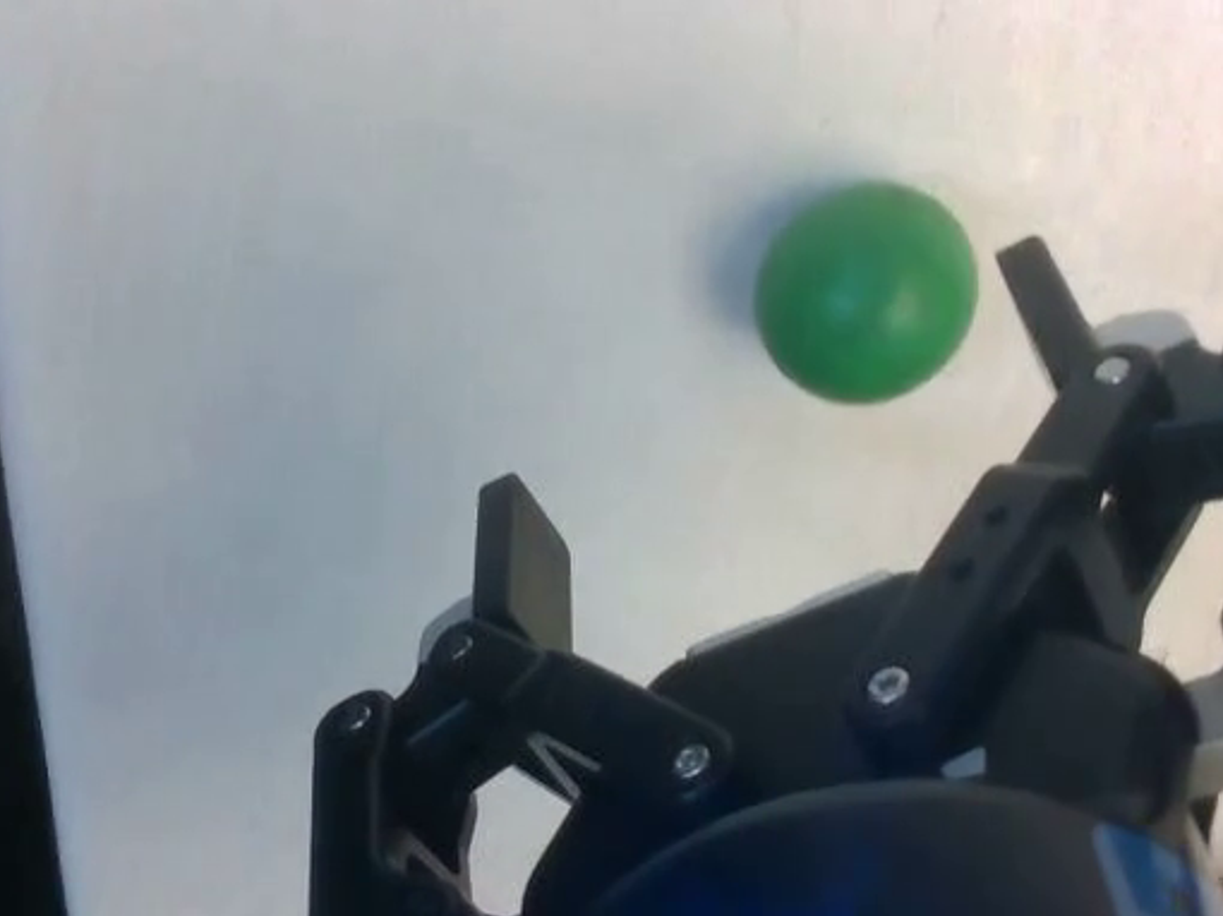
(1) To pick up the ball @ (869, 291), how wide is it across (cm)?
Solution: 4.3 cm.
(2) Looking at this photo, what's the depth of the ball @ (869, 291) (cm)?
Solution: 27.6 cm.
